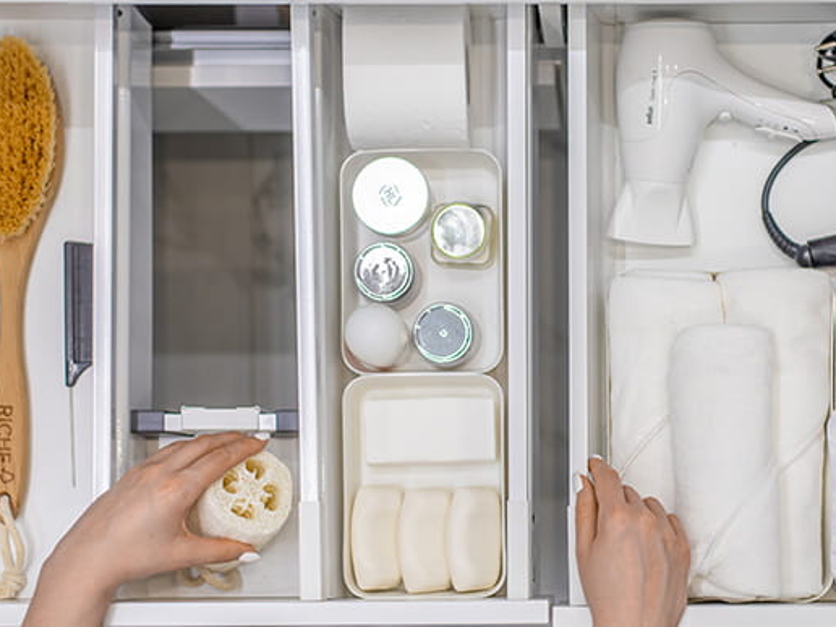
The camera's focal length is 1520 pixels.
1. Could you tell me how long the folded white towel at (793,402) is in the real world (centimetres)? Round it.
It's about 24 cm long.
